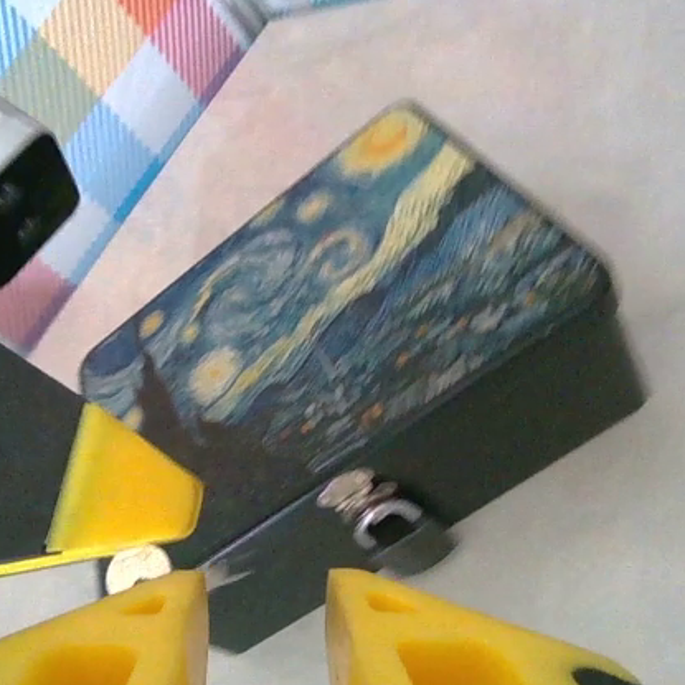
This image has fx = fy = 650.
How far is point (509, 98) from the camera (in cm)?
42.0
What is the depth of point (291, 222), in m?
0.343
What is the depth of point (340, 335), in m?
0.278
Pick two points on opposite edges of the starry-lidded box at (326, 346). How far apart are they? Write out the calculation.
True size ≈ 19.0 cm
Endpoints: (238, 231), (459, 519)
Size in pixels = √((459 − 238)² + (519 − 231)²) = 363 px
